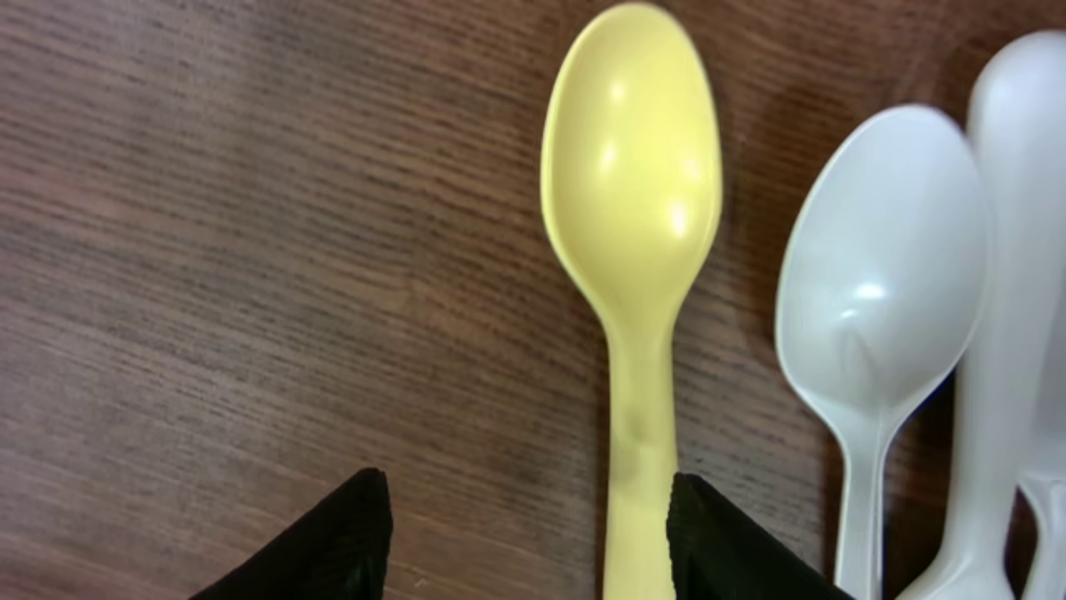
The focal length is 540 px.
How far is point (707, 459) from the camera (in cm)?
12.2
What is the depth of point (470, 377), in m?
0.12
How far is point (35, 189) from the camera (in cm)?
11.2
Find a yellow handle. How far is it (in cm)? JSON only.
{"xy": [635, 457], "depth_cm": 11.6}
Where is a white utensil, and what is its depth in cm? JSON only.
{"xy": [886, 257], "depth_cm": 9.7}
